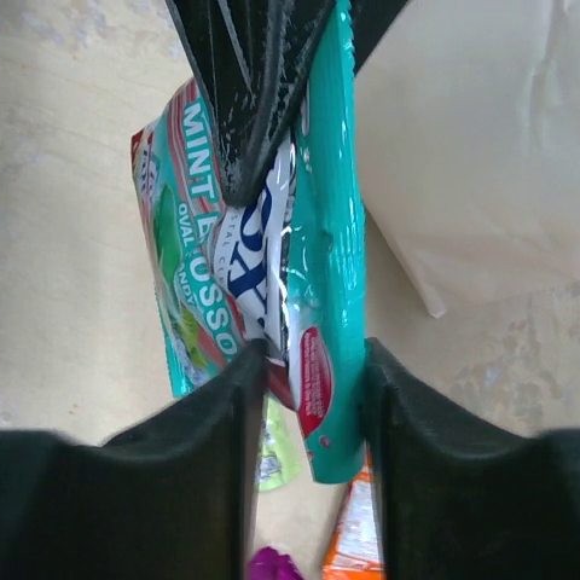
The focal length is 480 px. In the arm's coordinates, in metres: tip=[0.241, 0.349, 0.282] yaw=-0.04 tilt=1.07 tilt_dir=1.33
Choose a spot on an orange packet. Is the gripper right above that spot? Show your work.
Orange packet: pixel (353, 558)
Where the gripper would land: (313, 346)
Offset right in the image ~ 0.123 m
Offset up in the image ~ -0.169 m
Image right, in the arm's axes = (cos(yaw), sin(yaw)) = (cos(-0.04), sin(-0.04)) = (0.999, -0.040)
Image up, in the arm's axes = (-sin(yaw), cos(yaw)) = (0.040, 0.999)
Move = offset right * image right + offset up * image up = 0.123 * (0.999, -0.040) + (-0.169) * (0.040, 0.999) = (0.116, -0.174) m
Target = tip + move = (0.241, 0.349) + (0.116, -0.174) = (0.357, 0.175) m
Distance to move = sqrt(0.116**2 + (-0.174)**2) = 0.209 m
Lined up (within 0.02 m)? 0.209 >= 0.02, so no
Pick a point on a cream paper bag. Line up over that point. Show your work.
Cream paper bag: pixel (528, 127)
Where the gripper would land: (313, 346)
Offset right in the image ~ 0.138 m
Offset up in the image ~ 0.121 m
Image right, in the arm's axes = (cos(yaw), sin(yaw)) = (cos(-0.04), sin(-0.04)) = (0.999, -0.040)
Image up, in the arm's axes = (-sin(yaw), cos(yaw)) = (0.040, 0.999)
Move = offset right * image right + offset up * image up = 0.138 * (0.999, -0.040) + 0.121 * (0.040, 0.999) = (0.143, 0.115) m
Target = tip + move = (0.241, 0.349) + (0.143, 0.115) = (0.384, 0.464) m
Distance to move = sqrt(0.143**2 + 0.115**2) = 0.184 m
Lined up before moving (within 0.02 m)? 0.184 >= 0.02, so no
